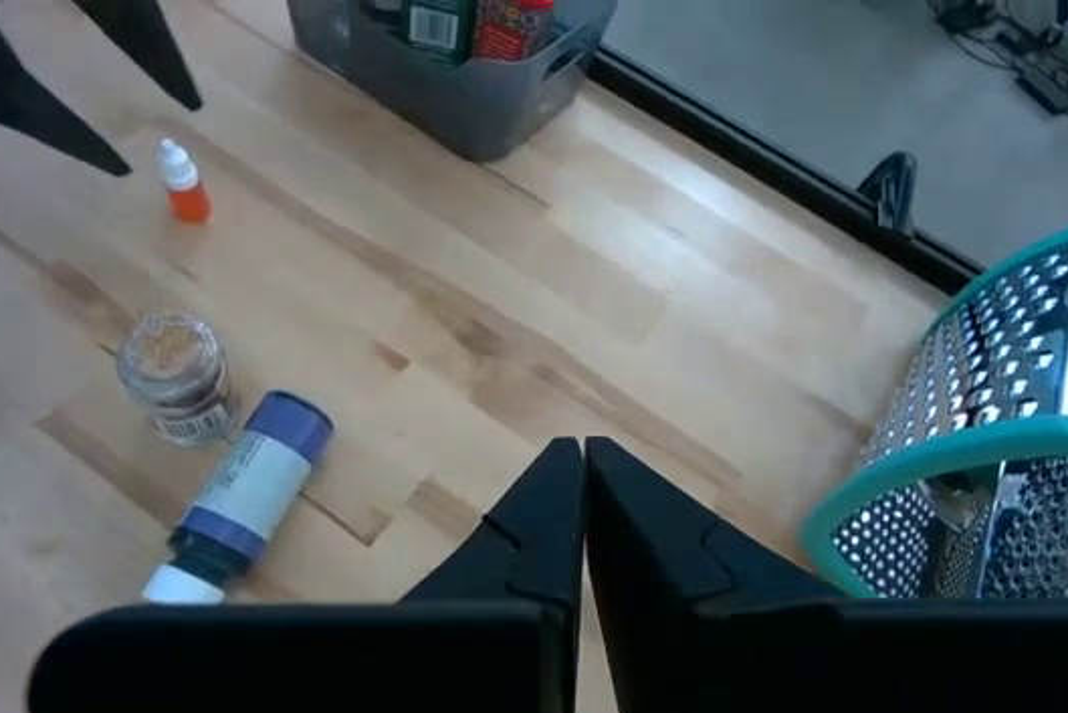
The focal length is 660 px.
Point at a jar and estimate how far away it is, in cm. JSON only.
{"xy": [170, 362], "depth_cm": 26.1}
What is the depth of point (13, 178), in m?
0.354
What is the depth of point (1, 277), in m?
0.325
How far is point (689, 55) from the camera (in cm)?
201.5
